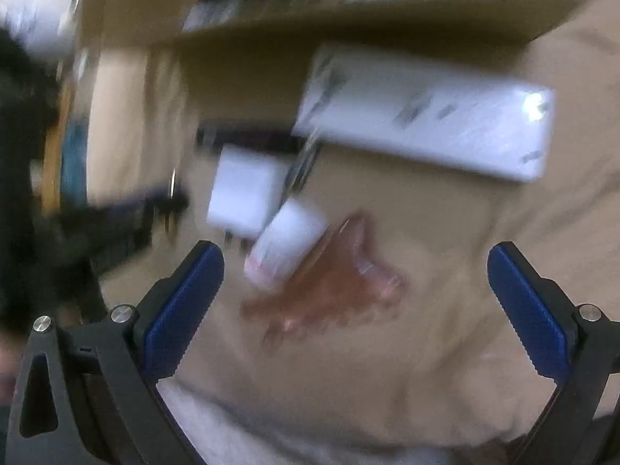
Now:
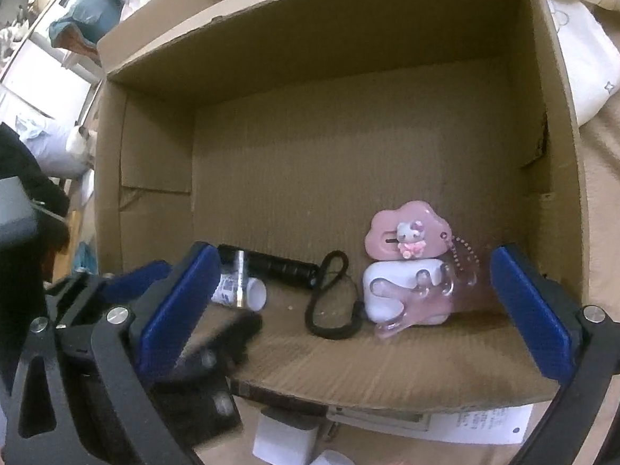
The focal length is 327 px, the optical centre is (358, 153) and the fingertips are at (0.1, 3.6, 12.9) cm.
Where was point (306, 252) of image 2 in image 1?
out of view
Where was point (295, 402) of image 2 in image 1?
[266, 138]
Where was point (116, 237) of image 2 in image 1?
out of view
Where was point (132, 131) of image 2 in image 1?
out of view
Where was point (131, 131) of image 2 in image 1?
out of view
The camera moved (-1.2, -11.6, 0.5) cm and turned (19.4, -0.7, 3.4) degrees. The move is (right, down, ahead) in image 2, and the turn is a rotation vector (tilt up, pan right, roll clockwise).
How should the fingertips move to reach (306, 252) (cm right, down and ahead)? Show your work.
Match in image 1: out of view, so can't triangulate
Depth ≈ 22.7 cm
Right of the camera ≈ -3.8 cm
Down from the camera ≈ 7.2 cm
From the fingertips = (right, down, depth) - fingertips = (-3.8, 7.2, 22.7) - (0.1, 3.6, 12.9) = (-3.9, 3.6, 9.8) cm
Between the fingers? no
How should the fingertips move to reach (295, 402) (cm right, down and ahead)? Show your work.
Match in image 1: (266, 138)
Lens distortion: too large to triangulate
Depth ≈ 18.1 cm
Right of the camera ≈ -4.5 cm
Down from the camera ≈ 17.9 cm
From the fingertips = (right, down, depth) - fingertips = (-4.5, 17.9, 18.1) - (0.1, 3.6, 12.9) = (-4.6, 14.3, 5.2) cm
Between the fingers? no
